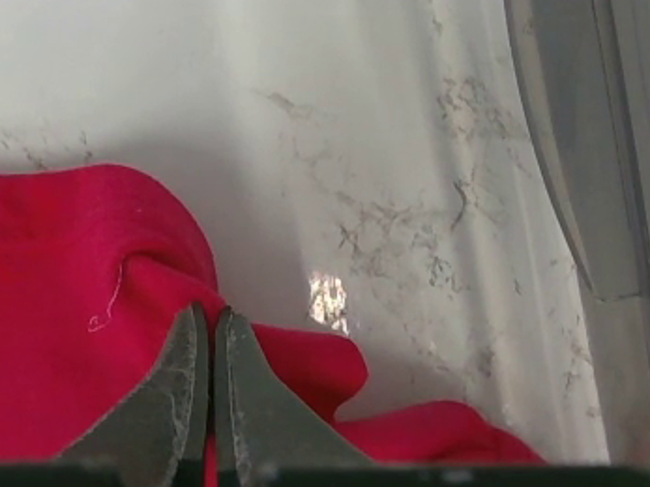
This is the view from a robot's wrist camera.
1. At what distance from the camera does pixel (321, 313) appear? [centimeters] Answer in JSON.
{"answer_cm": 22.2}
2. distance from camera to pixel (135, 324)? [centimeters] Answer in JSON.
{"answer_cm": 19.1}
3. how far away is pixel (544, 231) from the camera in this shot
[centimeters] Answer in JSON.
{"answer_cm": 22.9}
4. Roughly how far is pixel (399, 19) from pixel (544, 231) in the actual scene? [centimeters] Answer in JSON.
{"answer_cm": 7.6}
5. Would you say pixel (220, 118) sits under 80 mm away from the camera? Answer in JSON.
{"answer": false}
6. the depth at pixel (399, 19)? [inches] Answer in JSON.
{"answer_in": 8.4}
